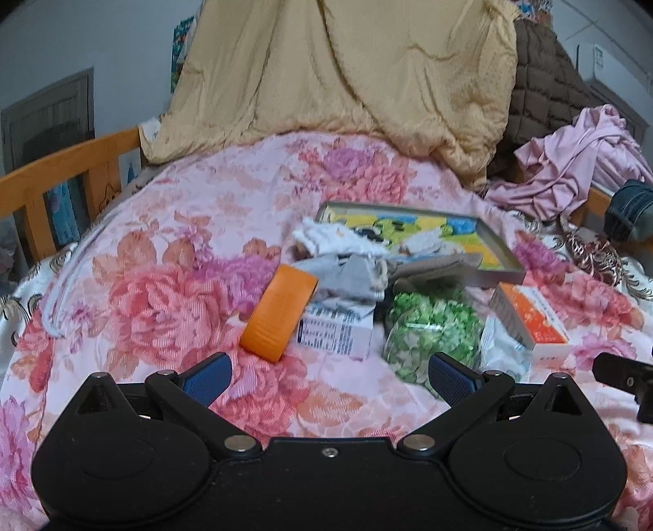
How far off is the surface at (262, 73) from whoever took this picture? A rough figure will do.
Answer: 81 centimeters
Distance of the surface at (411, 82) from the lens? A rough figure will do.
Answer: 88 centimeters
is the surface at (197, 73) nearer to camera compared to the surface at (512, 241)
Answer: no
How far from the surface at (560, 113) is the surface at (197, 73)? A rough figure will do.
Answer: 130 centimeters
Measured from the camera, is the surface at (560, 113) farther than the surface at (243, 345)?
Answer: yes
